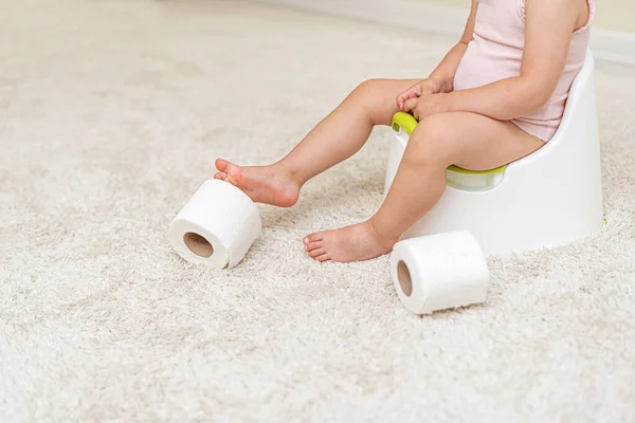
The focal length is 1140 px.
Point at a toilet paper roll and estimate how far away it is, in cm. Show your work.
Pixel: (439, 272)
Edge pixels: (392, 275), (487, 269)
Apparent size = sqrt((487 - 392)^2 + (275 - 269)^2) = 95 px
True size ≈ 11.3 cm
Distance from the camera = focal length * true size / apparent size = 1140 * 11.3 / 95 = 135.6 cm
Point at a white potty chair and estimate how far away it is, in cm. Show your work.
Pixel: (524, 184)
Edge pixels: (403, 235), (598, 159)
Apparent size = sqrt((598 - 403)^2 + (235 - 159)^2) = 209 px
True size ≈ 26.8 cm
Distance from the camera = focal length * true size / apparent size = 1140 * 26.8 / 209 = 146.2 cm
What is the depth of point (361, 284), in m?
1.44
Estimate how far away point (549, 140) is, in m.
1.47
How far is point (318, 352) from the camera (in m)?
1.32
